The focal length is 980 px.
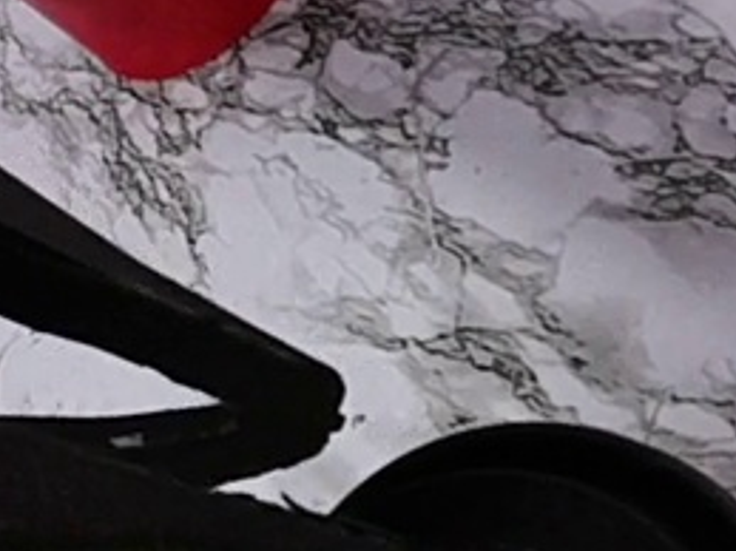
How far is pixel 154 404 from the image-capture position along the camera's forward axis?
32.0 centimetres

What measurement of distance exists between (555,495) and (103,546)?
72 mm

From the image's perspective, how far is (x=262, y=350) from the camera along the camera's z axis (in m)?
0.125

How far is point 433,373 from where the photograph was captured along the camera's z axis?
0.278 metres

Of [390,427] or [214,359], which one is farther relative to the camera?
[390,427]

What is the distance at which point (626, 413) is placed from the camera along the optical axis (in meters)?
0.250

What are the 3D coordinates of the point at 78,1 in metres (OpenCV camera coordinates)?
(-0.103, -0.095, 0.326)

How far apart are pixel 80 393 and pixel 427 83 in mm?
160

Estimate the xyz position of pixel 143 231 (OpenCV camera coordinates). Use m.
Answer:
(-0.081, -0.016, 0.348)

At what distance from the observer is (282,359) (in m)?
0.127

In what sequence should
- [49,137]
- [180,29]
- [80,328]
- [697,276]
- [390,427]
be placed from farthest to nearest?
[49,137], [180,29], [390,427], [697,276], [80,328]

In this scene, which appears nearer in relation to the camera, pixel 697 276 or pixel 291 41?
pixel 697 276

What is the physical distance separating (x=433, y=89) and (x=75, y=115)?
0.526ft

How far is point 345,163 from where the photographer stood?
31.7 centimetres

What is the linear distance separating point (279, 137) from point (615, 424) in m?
0.153

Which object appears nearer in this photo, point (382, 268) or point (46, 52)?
point (382, 268)

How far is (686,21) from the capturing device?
11.05 inches

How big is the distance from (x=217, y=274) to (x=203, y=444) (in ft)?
0.647

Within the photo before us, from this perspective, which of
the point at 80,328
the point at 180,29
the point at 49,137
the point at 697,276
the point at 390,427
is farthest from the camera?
the point at 49,137

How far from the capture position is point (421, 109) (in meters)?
0.311

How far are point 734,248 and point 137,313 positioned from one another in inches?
7.26

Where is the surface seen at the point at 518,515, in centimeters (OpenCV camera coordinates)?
(2.1, 3.3, 13.2)

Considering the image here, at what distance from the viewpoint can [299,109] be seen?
334mm
